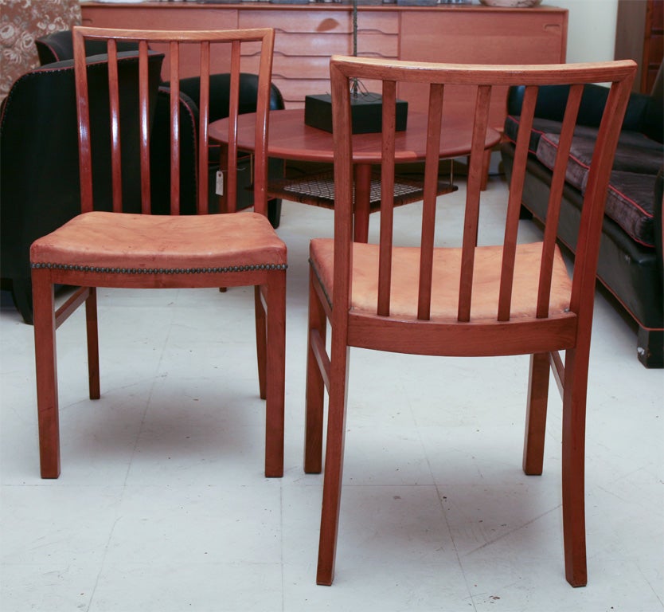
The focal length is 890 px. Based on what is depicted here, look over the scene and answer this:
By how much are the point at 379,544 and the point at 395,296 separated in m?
0.50

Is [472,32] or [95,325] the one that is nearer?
[95,325]

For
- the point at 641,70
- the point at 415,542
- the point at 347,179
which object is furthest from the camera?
the point at 641,70

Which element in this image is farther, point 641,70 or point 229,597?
point 641,70

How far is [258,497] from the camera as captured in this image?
6.04 ft

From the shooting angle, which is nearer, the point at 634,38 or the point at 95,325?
the point at 95,325

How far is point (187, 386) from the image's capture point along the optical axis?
2355 mm

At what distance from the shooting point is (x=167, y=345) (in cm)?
262

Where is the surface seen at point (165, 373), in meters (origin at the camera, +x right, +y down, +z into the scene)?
(-0.45, 0.18, 2.43)

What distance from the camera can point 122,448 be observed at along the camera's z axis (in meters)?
2.03

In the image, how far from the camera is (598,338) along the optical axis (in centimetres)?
273

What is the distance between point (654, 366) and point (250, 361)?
44.8 inches

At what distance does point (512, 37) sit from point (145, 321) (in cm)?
286

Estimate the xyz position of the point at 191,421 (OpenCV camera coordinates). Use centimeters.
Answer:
(-34, 28, 216)

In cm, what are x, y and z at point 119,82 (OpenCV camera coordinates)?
(-57, -60, 241)

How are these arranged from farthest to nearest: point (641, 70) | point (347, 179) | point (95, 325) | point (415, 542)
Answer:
1. point (641, 70)
2. point (95, 325)
3. point (415, 542)
4. point (347, 179)

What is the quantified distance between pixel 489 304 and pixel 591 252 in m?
0.19

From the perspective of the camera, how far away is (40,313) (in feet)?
5.86

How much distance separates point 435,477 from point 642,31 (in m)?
3.57

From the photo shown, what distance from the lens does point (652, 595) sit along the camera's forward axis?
5.09 feet

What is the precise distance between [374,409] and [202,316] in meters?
0.86

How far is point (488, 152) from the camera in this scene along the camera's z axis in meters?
4.21

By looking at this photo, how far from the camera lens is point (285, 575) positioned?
1591 mm
